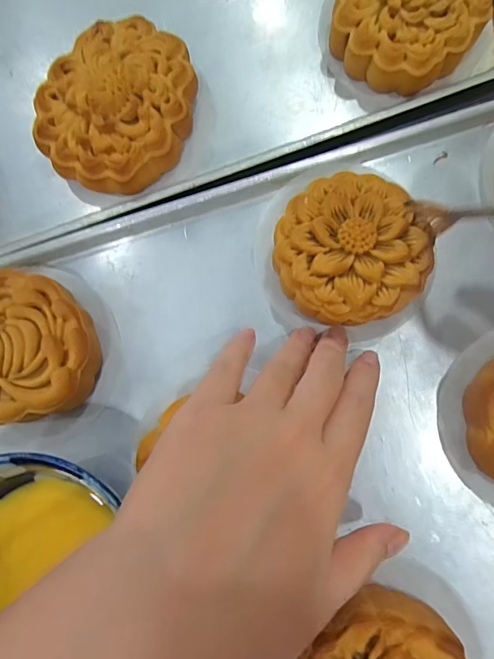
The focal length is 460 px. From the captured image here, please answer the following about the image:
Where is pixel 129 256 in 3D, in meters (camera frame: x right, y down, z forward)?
(-0.064, -0.040, 0.252)

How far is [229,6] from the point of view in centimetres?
27.4

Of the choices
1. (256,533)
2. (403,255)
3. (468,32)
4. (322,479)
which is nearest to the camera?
(256,533)

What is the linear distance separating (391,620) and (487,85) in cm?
28.0

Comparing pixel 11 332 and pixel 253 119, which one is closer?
pixel 11 332

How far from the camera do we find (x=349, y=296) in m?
0.218

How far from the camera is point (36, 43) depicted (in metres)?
0.279

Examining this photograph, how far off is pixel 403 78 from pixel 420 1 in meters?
0.035

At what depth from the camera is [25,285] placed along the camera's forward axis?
226mm

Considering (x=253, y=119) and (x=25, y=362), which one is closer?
(x=25, y=362)

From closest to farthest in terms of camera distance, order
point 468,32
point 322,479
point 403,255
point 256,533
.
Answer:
1. point 256,533
2. point 322,479
3. point 403,255
4. point 468,32

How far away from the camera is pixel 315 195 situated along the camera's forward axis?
224mm

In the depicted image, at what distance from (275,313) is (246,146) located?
0.098m

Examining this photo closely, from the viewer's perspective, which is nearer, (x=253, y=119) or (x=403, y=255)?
(x=403, y=255)

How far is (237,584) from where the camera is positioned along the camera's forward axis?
13.0 centimetres

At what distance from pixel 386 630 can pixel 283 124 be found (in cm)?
25.7

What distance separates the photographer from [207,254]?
9.99 inches

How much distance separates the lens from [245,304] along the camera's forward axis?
0.251m

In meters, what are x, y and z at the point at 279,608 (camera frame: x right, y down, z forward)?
(0.010, 0.082, 0.136)

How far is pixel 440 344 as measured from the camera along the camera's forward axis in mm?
245

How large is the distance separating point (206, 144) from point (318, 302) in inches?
4.63

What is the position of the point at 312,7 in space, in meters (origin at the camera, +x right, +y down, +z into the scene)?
(0.038, -0.188, 0.270)

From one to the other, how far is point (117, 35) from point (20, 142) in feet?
0.268
